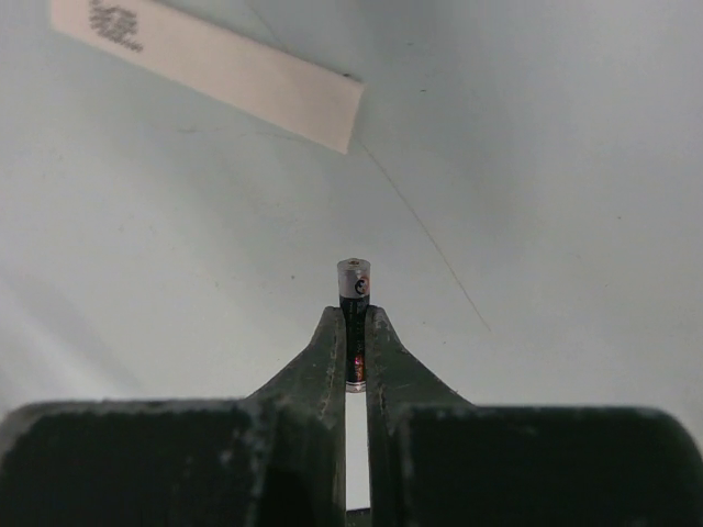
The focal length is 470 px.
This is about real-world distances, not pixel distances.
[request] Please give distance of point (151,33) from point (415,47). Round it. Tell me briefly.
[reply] They're about 12 centimeters apart.
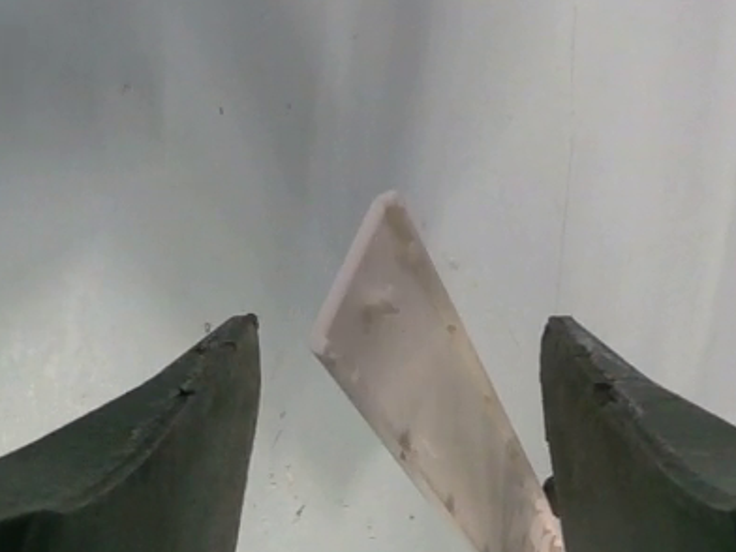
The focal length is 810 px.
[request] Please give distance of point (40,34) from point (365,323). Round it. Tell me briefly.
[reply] They're about 8 centimeters apart.
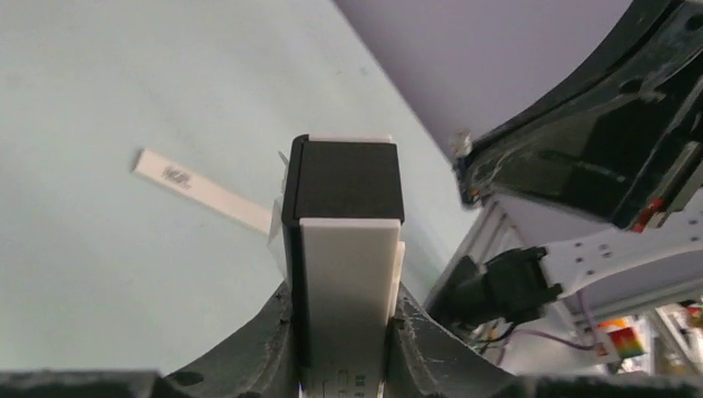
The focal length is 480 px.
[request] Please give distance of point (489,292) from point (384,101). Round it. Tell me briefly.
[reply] They're about 36 centimeters apart.
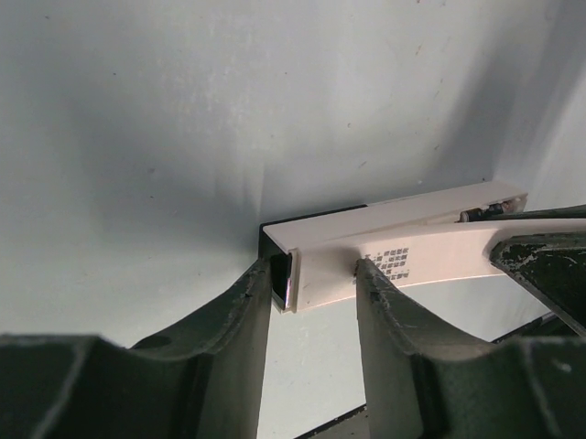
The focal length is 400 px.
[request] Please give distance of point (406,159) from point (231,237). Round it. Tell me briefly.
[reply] They're about 9 centimeters apart.
